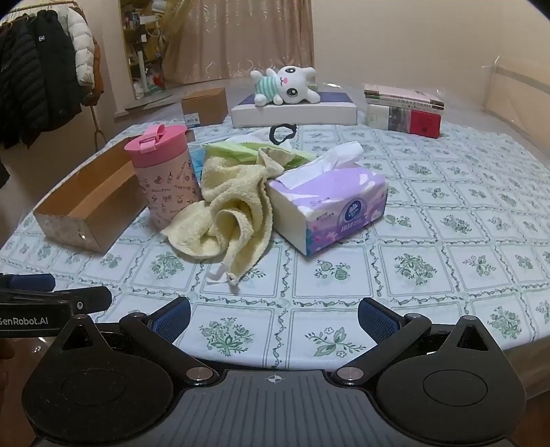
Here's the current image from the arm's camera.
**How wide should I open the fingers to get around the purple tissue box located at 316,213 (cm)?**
About 7.9 centimeters, judging by the image.

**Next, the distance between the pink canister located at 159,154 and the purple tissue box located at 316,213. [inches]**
It comes to 8.0 inches.

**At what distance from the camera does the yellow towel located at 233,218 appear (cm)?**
Looks like 28.6 centimeters.

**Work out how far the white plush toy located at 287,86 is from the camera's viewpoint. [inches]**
I'd estimate 24.1 inches.

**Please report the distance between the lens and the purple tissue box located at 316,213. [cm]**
The depth is 25.5 centimeters.

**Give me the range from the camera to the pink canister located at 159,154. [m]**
It's about 0.285 meters away.

